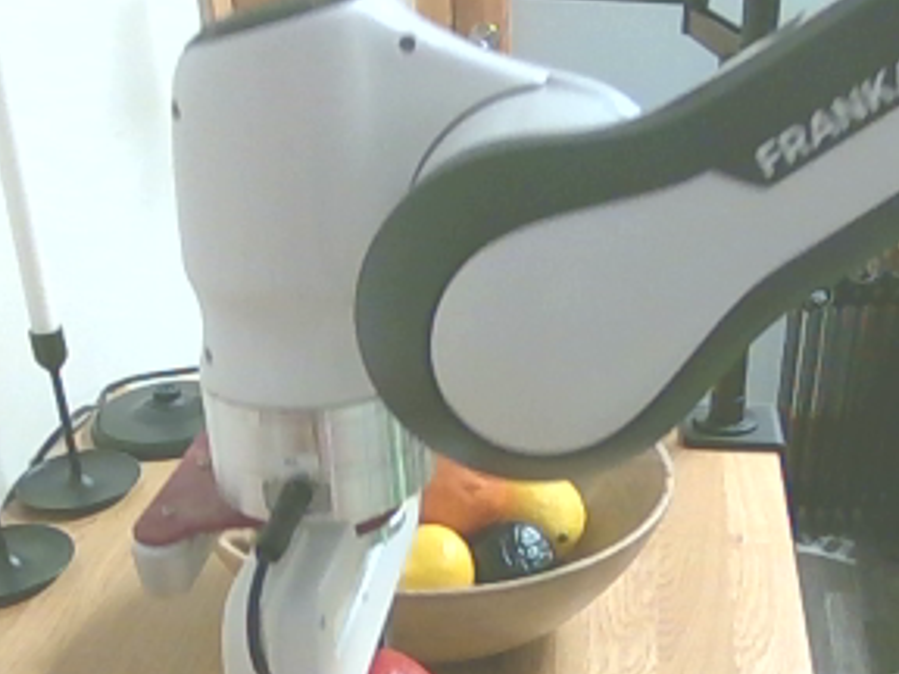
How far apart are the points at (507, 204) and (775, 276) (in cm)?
7.2
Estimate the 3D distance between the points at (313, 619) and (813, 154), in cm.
21.3
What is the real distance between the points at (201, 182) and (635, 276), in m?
0.16
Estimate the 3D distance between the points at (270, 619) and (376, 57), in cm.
18.6
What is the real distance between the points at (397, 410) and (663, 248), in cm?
8.9
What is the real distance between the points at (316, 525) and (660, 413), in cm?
16.1
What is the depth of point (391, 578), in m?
0.54
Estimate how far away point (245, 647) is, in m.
0.43
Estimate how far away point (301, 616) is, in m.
0.42
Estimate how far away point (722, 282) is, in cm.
32.2
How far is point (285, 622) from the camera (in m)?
0.42
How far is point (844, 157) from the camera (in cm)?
31.0
